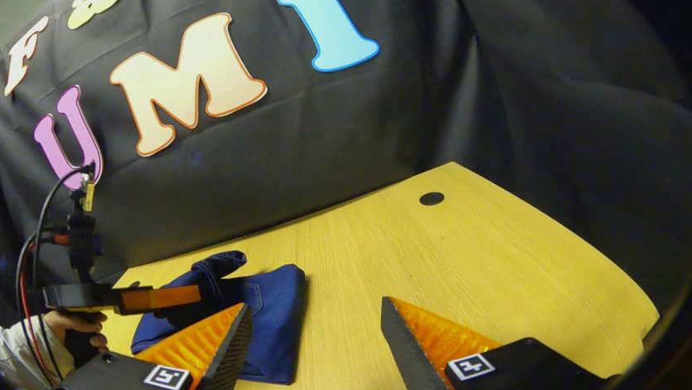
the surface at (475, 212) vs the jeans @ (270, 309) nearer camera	jeans @ (270, 309)
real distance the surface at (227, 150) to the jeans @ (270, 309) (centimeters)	43.2
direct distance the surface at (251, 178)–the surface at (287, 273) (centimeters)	31.2
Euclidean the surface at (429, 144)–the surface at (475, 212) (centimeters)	30.1
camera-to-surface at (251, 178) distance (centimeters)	62.7
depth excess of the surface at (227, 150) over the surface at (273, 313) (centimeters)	24.1
